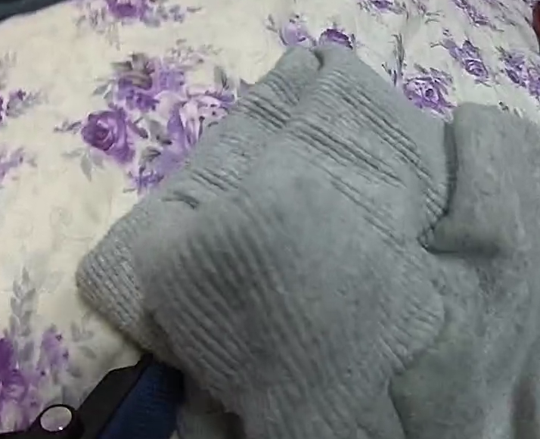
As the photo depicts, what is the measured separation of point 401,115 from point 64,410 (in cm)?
10.0

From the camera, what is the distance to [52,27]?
0.495ft

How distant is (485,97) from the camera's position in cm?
26.9

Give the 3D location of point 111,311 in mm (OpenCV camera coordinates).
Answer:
(-35, 20, 96)

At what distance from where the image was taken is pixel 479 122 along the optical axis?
0.109 meters

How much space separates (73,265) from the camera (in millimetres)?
106

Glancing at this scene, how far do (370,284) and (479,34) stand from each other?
1.101 ft

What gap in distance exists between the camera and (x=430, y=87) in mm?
248

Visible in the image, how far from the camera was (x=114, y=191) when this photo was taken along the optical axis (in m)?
0.121

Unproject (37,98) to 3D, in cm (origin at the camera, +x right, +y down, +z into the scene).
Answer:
(-7.6, -3.5, 13.1)

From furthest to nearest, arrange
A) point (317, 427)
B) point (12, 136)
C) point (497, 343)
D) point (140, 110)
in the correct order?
point (140, 110)
point (12, 136)
point (497, 343)
point (317, 427)

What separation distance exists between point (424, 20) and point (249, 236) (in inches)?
11.26

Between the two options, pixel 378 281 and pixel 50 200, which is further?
pixel 50 200

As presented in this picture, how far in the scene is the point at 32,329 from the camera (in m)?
0.094

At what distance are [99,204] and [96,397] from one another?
51mm

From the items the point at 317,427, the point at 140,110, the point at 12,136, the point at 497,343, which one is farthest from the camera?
the point at 140,110

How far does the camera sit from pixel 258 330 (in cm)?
7.3

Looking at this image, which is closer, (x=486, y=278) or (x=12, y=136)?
(x=486, y=278)

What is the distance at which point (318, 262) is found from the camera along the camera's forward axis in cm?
7.6

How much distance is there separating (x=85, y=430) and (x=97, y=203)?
60 millimetres

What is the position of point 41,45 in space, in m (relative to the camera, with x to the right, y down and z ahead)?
(-0.085, -0.058, 0.144)

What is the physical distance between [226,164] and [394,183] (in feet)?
0.119
